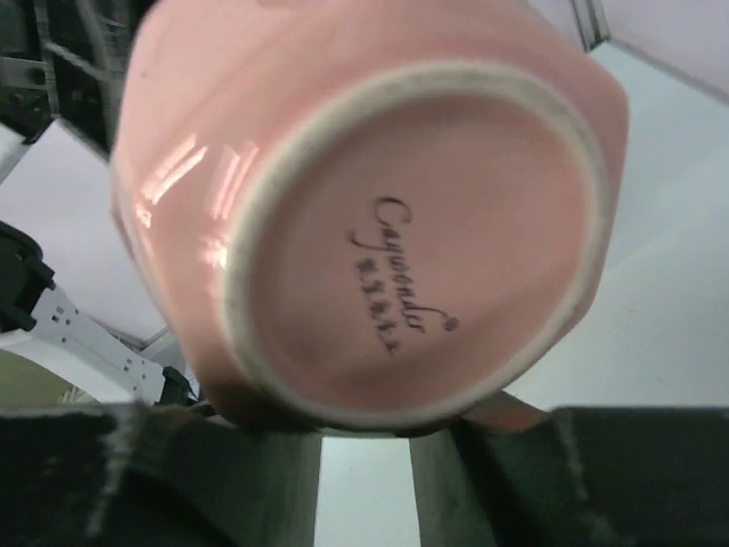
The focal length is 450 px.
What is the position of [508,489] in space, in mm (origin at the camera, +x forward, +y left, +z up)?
(42, -13, -20)

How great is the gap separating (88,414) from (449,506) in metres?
0.051

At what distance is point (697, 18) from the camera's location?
0.472 meters

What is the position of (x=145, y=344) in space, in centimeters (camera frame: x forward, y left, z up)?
(93.6, 47.5, -14.5)

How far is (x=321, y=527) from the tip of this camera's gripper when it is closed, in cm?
42.6

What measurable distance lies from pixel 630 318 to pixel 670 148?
0.693 feet

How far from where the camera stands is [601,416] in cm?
3.4

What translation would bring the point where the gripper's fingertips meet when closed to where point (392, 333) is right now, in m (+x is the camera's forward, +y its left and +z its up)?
(-0.082, -0.005, 0.008)

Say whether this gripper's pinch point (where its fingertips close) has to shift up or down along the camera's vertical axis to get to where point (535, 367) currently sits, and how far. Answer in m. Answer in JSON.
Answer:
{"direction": "down", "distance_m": 0.074}

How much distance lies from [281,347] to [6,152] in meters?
0.303

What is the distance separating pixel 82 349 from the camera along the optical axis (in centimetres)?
45.3

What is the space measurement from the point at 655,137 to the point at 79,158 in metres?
0.779

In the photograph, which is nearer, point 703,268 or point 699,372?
point 699,372

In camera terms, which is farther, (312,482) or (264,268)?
(312,482)

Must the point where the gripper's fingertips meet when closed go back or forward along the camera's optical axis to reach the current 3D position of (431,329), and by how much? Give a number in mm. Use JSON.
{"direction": "back", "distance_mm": 81}

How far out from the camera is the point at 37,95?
23.0cm

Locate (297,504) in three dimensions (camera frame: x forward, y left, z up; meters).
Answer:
(0.073, 0.012, -0.037)

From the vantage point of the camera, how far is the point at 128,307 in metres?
0.872

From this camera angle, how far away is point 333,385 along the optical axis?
0.225 feet

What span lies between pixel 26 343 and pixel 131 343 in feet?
1.819

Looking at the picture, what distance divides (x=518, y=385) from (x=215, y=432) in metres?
0.441

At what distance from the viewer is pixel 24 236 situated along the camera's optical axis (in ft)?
1.342

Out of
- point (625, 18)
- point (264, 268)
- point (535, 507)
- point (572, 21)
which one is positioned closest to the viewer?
point (535, 507)

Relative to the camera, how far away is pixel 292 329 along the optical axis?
0.065 m

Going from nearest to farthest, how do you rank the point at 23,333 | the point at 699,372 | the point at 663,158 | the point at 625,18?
the point at 699,372 → the point at 23,333 → the point at 663,158 → the point at 625,18

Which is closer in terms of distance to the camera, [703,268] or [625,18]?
[703,268]

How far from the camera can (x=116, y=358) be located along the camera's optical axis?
495 mm
